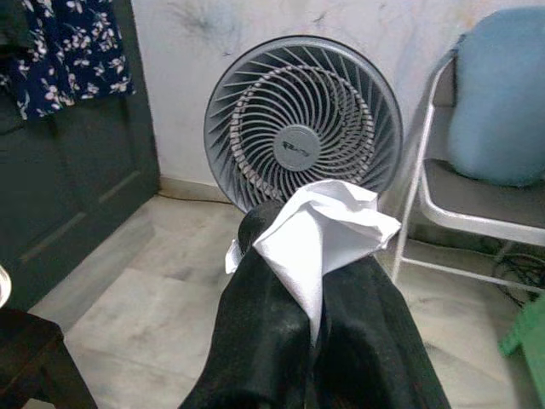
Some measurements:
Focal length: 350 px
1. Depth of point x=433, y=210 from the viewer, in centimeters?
81.5cm
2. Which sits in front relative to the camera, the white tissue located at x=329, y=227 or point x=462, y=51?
The white tissue located at x=329, y=227
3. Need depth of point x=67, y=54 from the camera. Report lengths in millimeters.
935mm
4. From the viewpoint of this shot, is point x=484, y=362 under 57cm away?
No
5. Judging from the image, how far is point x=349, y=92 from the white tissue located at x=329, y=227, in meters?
0.398m
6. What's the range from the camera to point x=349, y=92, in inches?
16.8in
